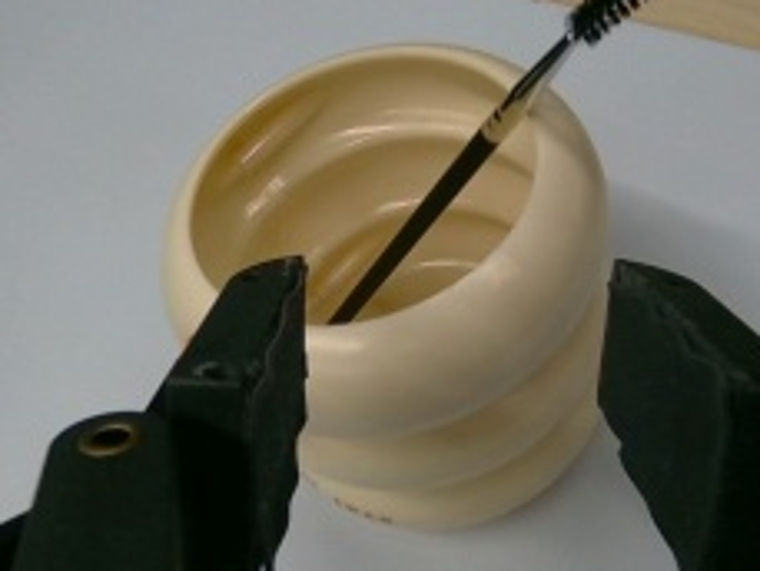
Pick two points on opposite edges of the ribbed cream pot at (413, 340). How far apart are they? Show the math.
True size ≈ 12.4 cm
Opposite edges: (386, 48), (386, 519)
Apparent size = 519 - 48 = 471 px
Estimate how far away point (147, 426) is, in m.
0.069
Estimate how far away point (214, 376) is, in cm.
7.2
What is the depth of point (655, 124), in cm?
27.3
